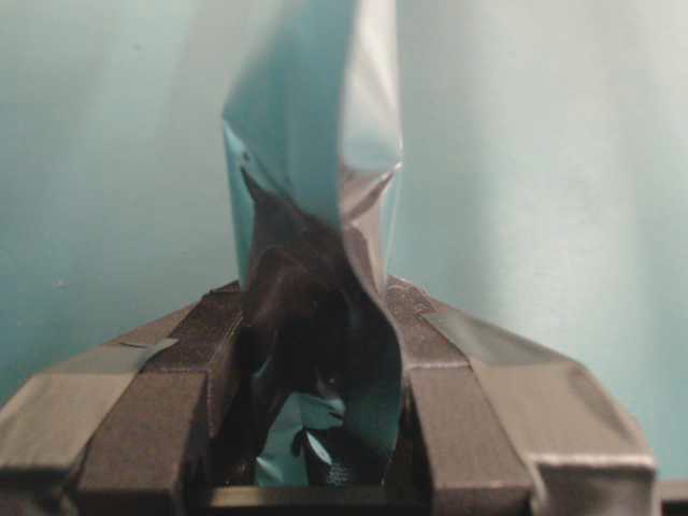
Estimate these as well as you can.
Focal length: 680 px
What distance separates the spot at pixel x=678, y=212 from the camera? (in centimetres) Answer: 17.0 cm
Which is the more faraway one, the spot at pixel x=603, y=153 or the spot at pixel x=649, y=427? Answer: The spot at pixel x=603, y=153
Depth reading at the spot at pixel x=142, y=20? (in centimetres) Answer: 18.6 cm
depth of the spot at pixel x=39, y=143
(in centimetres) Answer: 16.3 cm
